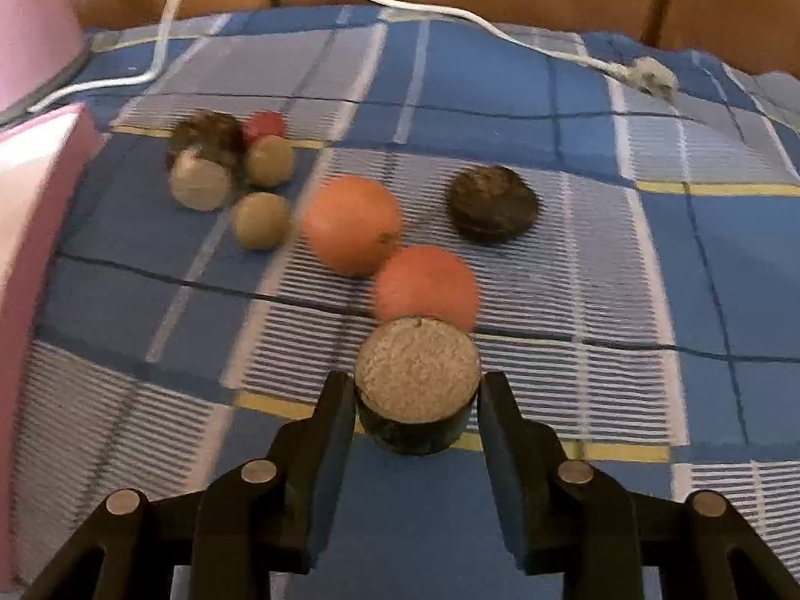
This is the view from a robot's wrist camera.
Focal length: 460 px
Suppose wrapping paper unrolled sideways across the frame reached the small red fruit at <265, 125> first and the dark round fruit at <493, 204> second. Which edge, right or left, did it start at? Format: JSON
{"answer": "left"}
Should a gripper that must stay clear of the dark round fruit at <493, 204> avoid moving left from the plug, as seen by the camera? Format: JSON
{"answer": "yes"}
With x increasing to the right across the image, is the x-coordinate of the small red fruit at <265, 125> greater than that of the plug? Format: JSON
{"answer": "no"}
